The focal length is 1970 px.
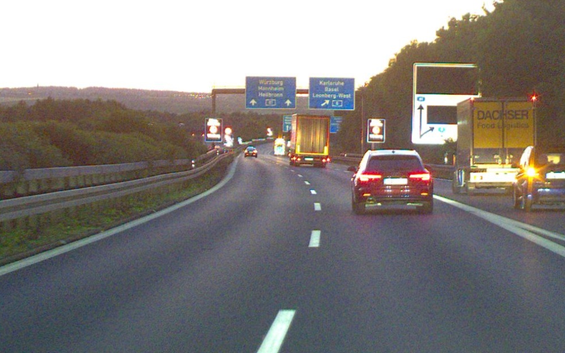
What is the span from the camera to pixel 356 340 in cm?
1558

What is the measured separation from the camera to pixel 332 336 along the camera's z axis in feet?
51.8

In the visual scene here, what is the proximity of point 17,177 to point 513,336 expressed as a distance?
15561mm

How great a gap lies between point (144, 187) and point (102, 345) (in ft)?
106

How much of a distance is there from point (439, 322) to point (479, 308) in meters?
1.36

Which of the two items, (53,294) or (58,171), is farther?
(58,171)

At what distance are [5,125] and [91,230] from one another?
7.71ft

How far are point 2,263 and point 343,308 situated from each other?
7.96 metres

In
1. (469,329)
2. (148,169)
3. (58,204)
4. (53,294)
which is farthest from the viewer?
(148,169)

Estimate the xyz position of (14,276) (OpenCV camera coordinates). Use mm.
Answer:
(-3139, 1167, 23128)

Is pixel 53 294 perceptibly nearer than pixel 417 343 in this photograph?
No

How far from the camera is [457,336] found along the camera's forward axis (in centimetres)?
1580

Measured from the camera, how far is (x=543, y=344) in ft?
49.7

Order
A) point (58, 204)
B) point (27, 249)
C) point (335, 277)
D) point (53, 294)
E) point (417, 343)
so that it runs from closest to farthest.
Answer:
1. point (417, 343)
2. point (53, 294)
3. point (335, 277)
4. point (27, 249)
5. point (58, 204)

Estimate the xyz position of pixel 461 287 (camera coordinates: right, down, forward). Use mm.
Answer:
(1928, 1191, 21194)

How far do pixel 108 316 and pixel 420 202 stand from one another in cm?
2571

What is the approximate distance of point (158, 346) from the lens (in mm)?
14986

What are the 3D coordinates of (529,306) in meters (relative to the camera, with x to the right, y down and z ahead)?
(2.33, 1.22, 18.50)

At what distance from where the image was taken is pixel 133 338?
51.3ft

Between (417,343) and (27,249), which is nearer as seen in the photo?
(417,343)

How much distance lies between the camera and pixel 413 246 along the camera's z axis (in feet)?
99.0

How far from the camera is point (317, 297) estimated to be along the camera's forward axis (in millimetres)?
20010

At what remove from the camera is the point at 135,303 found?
19.2 m
